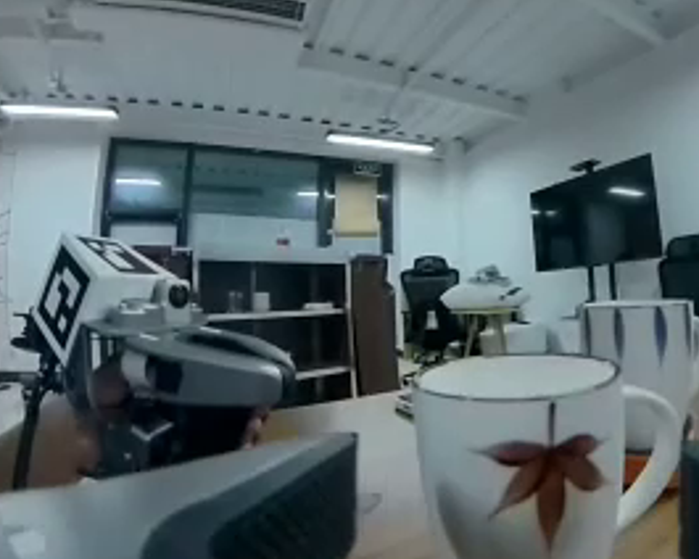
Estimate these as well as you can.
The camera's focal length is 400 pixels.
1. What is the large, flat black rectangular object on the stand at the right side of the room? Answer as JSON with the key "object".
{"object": "TV screen"}
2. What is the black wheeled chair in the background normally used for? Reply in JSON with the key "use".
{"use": "sitting at a desk"}
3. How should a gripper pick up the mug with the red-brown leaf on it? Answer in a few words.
Grip the handle gently, keeping it upright.
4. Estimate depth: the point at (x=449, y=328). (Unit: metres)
3.5 m
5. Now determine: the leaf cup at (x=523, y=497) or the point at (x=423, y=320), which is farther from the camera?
the point at (x=423, y=320)
